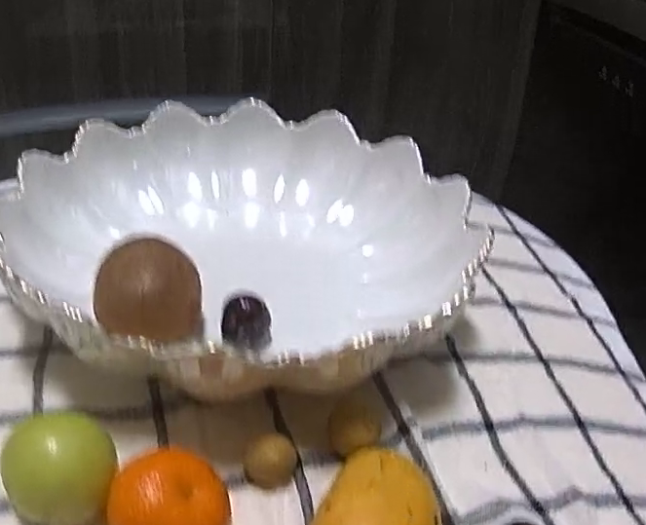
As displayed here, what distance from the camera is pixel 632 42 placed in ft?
2.150

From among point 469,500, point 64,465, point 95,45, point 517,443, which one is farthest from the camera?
point 95,45

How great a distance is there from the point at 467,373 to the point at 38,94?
0.719 m

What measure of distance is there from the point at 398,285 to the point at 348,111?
23.41 inches

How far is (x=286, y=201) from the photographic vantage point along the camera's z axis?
44.7cm

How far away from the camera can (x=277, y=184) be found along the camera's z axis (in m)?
0.451

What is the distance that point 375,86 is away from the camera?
35.38 inches

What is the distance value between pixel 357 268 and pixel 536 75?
25.76 inches

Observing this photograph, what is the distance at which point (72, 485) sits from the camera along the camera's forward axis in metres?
0.196

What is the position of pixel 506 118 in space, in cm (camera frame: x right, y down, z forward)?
(31.2, -24.9, 96.0)

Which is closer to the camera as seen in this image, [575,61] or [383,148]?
[383,148]

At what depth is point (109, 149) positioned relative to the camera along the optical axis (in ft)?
1.346

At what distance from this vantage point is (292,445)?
25.3 cm

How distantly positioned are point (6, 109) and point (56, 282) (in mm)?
591

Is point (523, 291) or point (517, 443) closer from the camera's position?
point (517, 443)

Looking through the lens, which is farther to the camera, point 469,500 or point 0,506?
point 469,500

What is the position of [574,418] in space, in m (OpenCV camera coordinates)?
(0.149, 0.080, 0.318)

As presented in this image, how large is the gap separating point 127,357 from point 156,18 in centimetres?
66.5

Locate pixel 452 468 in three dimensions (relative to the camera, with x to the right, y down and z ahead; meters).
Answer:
(0.066, 0.095, 0.275)

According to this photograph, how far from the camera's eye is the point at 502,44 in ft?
2.949

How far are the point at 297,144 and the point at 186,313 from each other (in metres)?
0.210

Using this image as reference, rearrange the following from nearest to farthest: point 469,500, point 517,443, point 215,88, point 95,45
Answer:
point 469,500 < point 517,443 < point 95,45 < point 215,88

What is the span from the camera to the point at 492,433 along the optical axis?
29.9cm
